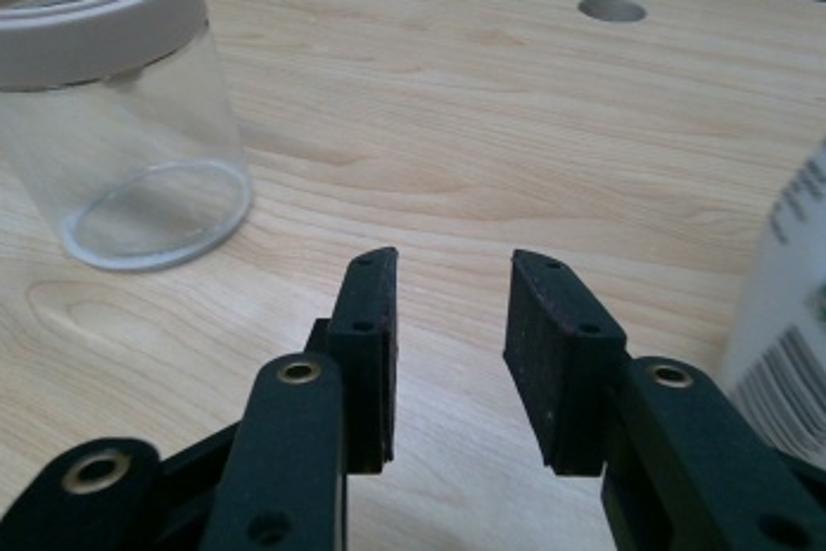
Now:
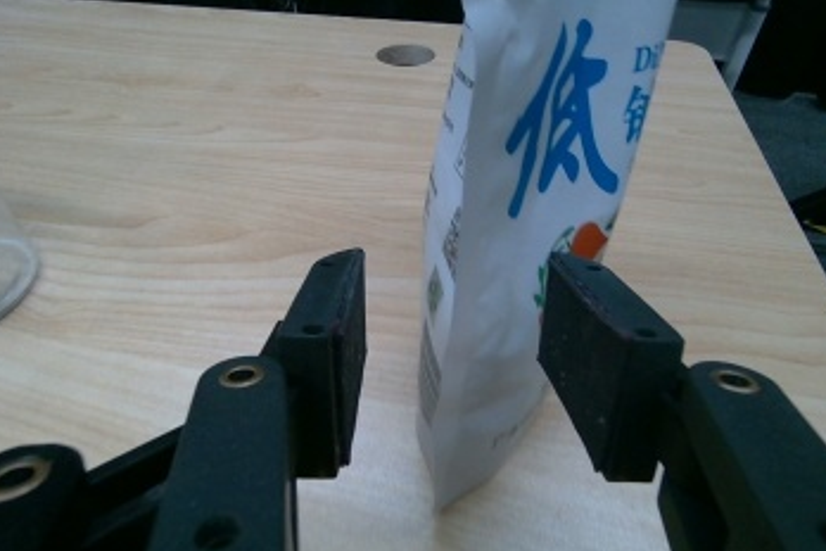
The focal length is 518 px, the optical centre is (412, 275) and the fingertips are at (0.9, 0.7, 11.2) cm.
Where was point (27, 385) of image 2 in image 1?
[253, 320]
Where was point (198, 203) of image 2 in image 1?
[407, 147]
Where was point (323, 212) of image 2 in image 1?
[550, 175]
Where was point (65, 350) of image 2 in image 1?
[288, 288]
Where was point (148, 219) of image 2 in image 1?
[356, 158]
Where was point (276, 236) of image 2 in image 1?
[500, 195]
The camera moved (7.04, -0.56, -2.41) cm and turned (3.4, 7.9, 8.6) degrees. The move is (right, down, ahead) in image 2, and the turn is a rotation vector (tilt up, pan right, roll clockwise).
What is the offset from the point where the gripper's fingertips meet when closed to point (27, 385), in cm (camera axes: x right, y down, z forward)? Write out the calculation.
In image 1: (253, 320)
Lens distortion: small
Without the rotation = (253, 320) rotated by (-3.4, -7.9, -8.6) degrees = (181, 385)
Disparity in x = 181 - 27 = 154 px
Pixels from centre = 181 - 412 = -231 px
Depth = (focal length * move right - pixels from centre * move ahead) / disparity = (518 * 7.04 - (-231) * (-2.41)) / 154 = (3646.72 - 556.71) / 154 = 3090.01 / 154 = 20.1 cm
Right of the camera: about -15.1 cm
Down from the camera: about 4.4 cm
Offset = (right, down, depth) - fingertips = (-15.1, 4.4, 20.1) - (0.9, 0.7, 11.2) = (-16.0, 3.7, 8.9) cm
Between the fingers? no
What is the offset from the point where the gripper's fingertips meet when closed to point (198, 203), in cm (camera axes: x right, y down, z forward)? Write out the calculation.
In image 1: (407, 147)
Lens distortion: small
Without the rotation = (407, 147) rotated by (-3.4, -7.9, -8.6) degrees = (319, 185)
Disparity in x = 319 - 198 = 121 px
Pixels from centre = 319 - 412 = -93 px
Depth = (focal length * move right - pixels from centre * move ahead) / disparity = (518 * 7.04 - (-93) * (-2.41)) / 121 = (3646.72 - 224.13) / 121 = 3422.59 / 121 = 28.3 cm
Right of the camera = (x - centre x) * depth / focal length = (198 - 412) * 28.3 / 518 = -11.7 cm
Down from the camera = (y - centre y) * depth / focal length = (203 - 275) * 28.3 / 518 = -3.9 cm
Offset = (right, down, depth) - fingertips = (-11.7, -3.9, 28.3) - (0.9, 0.7, 11.2) = (-12.6, -4.6, 17.1) cm
Between the fingers? no
